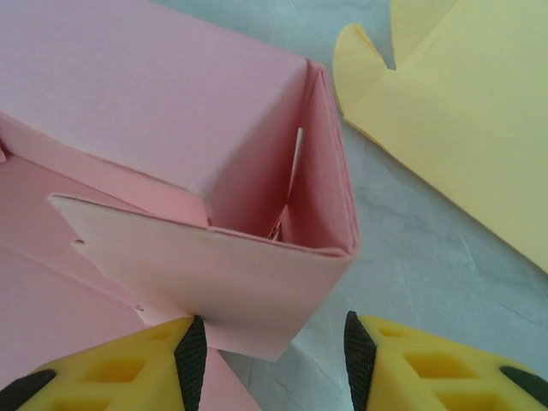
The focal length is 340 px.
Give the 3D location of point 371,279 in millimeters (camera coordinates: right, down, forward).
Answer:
(47, 34, 157)

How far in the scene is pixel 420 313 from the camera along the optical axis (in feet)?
0.50

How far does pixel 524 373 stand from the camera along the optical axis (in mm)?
60

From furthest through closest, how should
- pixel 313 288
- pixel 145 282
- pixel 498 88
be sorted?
1. pixel 498 88
2. pixel 145 282
3. pixel 313 288

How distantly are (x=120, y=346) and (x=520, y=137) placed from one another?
19.4 centimetres

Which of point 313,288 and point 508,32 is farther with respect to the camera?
point 508,32

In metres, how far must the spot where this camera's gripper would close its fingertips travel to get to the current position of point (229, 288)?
0.03

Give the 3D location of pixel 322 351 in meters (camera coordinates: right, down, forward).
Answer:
(0.024, 0.066, 0.152)

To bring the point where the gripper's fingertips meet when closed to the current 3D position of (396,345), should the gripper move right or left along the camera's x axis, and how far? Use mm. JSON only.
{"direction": "right", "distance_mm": 25}

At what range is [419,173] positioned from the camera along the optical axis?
162 millimetres

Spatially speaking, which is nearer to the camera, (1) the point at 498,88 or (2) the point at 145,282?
(2) the point at 145,282

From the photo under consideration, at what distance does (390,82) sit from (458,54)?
4.1 cm

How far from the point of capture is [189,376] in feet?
0.26

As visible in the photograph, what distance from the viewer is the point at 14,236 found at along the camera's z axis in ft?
0.54

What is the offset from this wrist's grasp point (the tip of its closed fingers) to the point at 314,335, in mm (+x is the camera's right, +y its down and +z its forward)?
(19, 24, 61)

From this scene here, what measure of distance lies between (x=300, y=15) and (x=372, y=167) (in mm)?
94

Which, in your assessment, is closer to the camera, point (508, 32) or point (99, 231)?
point (99, 231)

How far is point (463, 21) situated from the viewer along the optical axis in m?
0.18

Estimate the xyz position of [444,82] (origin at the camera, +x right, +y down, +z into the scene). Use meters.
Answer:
(0.090, -0.064, 0.173)

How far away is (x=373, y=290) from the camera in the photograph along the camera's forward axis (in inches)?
6.15

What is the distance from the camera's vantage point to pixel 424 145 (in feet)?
0.54

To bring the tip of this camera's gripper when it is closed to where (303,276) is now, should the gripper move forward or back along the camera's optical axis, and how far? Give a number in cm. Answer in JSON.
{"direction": "back", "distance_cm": 3.1}

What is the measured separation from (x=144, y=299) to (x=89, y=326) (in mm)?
79

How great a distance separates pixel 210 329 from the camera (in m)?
0.11

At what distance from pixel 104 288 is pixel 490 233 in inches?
7.39

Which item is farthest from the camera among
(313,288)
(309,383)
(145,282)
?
(309,383)

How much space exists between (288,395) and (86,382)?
111 millimetres
